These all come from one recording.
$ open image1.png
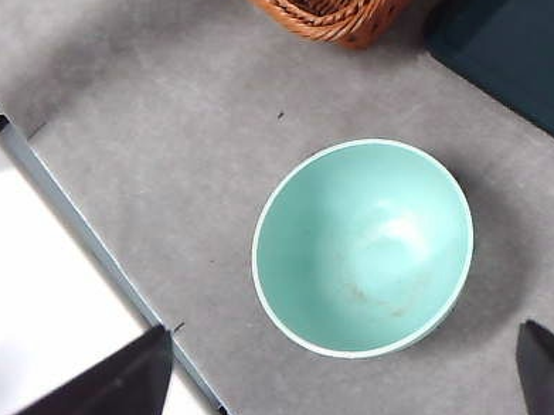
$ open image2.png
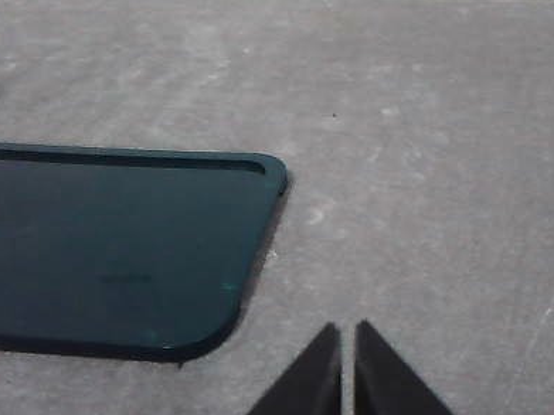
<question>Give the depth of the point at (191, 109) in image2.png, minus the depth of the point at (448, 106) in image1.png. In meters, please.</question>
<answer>0.082m</answer>
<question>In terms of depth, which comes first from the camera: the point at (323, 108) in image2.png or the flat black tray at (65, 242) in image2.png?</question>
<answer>The flat black tray at (65, 242) in image2.png</answer>
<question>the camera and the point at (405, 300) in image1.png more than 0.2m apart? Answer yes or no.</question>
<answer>Yes</answer>
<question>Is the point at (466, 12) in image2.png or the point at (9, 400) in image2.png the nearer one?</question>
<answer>The point at (9, 400) in image2.png</answer>
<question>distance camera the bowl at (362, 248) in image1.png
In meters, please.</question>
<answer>0.383m</answer>
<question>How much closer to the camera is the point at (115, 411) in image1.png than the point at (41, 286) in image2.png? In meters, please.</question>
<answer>0.221m</answer>
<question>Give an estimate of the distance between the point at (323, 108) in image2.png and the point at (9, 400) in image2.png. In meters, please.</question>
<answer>0.288m</answer>
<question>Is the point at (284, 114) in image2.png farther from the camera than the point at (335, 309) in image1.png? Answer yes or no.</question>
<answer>Yes</answer>
